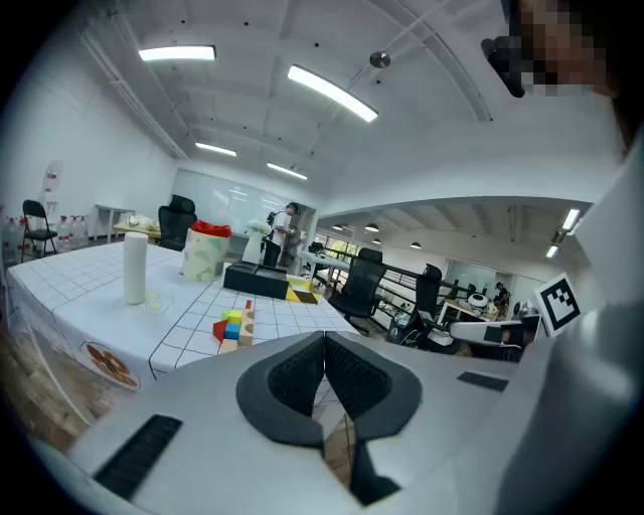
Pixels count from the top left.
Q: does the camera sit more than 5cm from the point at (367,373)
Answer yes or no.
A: yes
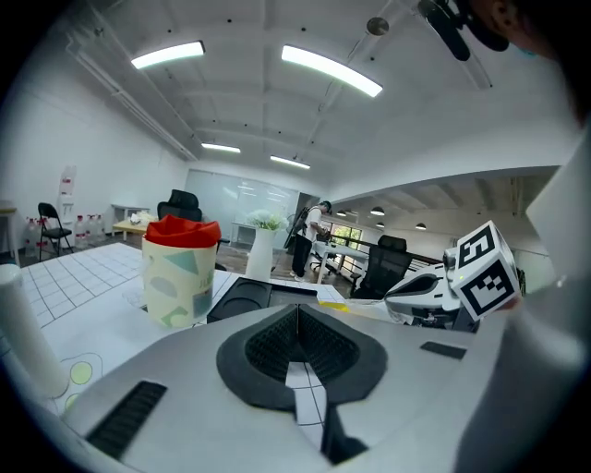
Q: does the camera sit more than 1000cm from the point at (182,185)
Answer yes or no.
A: no
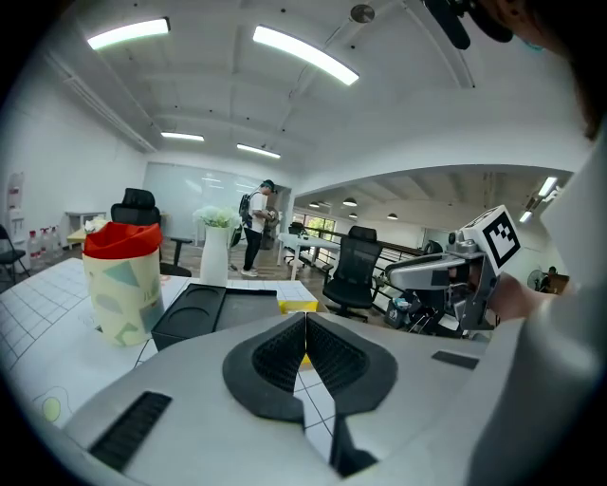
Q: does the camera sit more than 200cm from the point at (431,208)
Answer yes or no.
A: yes
